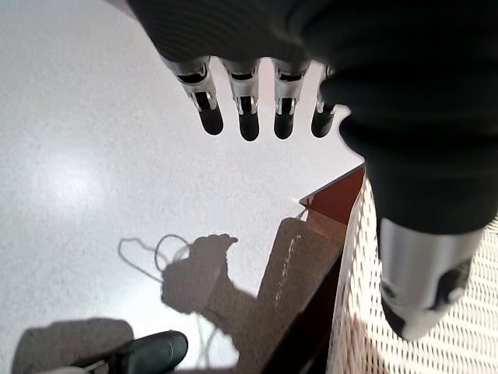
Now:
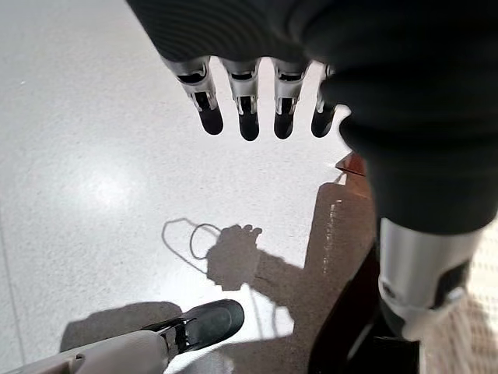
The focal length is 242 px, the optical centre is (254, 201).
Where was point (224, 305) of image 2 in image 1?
[167, 337]
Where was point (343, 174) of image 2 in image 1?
[305, 210]
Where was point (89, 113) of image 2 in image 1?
[54, 117]
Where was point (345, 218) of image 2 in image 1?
[302, 255]
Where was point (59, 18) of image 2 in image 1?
[40, 15]
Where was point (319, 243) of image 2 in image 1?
[274, 278]
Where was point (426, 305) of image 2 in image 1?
on the gripper
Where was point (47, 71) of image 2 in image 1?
[16, 67]
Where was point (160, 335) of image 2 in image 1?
[88, 371]
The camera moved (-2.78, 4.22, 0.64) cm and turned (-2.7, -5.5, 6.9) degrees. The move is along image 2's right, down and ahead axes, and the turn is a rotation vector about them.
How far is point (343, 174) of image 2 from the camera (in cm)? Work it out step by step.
In image 1: (305, 210)
Lens distortion: small
Corrected for the turn = (305, 210) rotated by (2.7, 5.5, -6.9) degrees = (330, 191)
Disparity in y = 191 - 174 = 17 px
Pixels from centre = 191 - 201 = -10 px
Depth = (focal length · move down - pixels from centre · move ahead) / disparity = (242 · 4.22 - (-10) · 0.64) / 17 = (1021.24 - (-6.4)) / 17 = 1027.64 / 17 = 60.4 cm
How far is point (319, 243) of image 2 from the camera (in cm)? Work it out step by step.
In image 1: (274, 278)
Lens distortion: small
Corrected for the turn = (274, 278) rotated by (2.7, 5.5, -6.9) degrees = (306, 262)
Disparity in y = 262 - 243 = 19 px
Pixels from centre = 262 - 201 = 61 px
Depth = (focal length · move down - pixels from centre · move ahead) / disparity = (242 · 4.22 - 61 · 0.64) / 19 = (1021.24 - 39.04) / 19 = 982.2 / 19 = 51.7 cm
